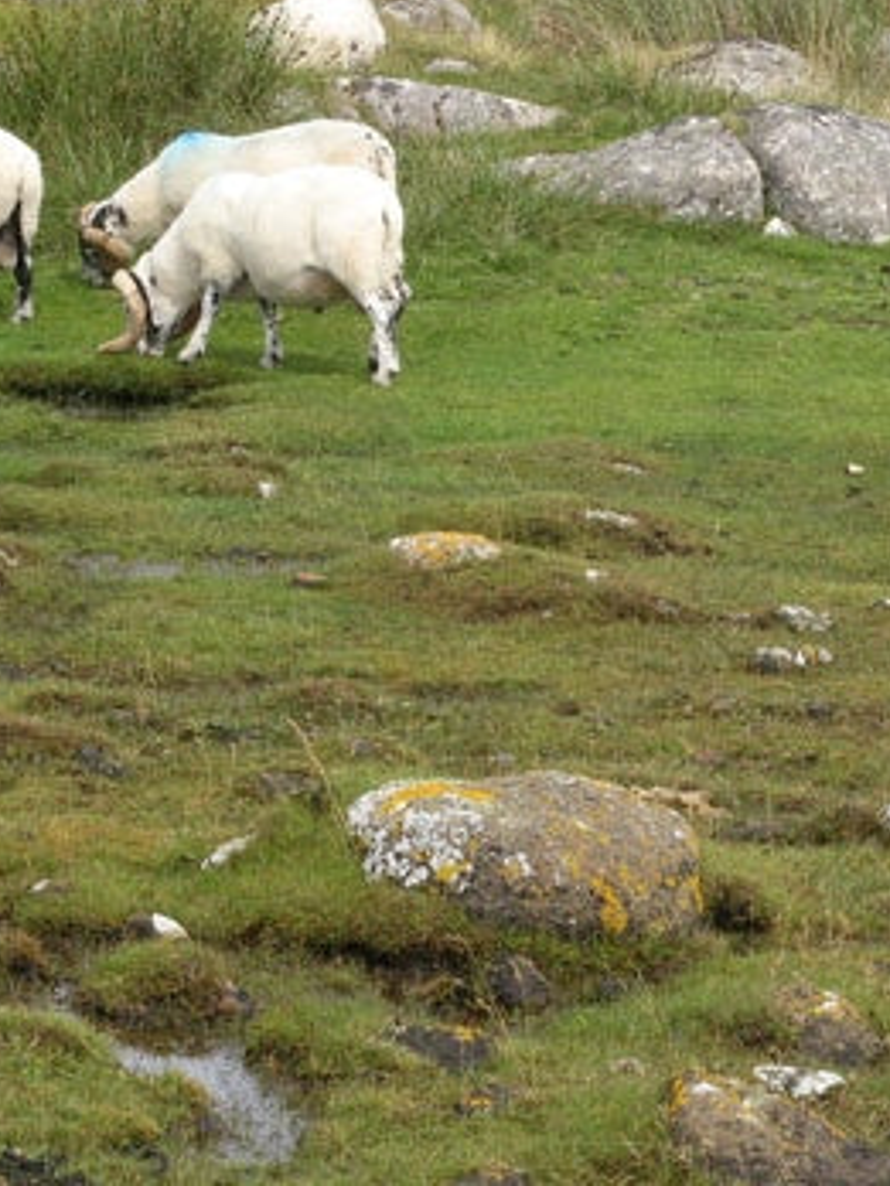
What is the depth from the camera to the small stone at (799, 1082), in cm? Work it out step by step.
Edge pixels: (752, 1074), (845, 1085)
Real size across the line of sight ~ 23.9 cm
Size in pixels = sqrt((845 - 752)**2 + (1085 - 1074)**2) = 94 px
Focal length ~ 2760 px
Depth = focal length * real size / size in pixels = 2760 * 23.9 / 94 = 701.7 cm
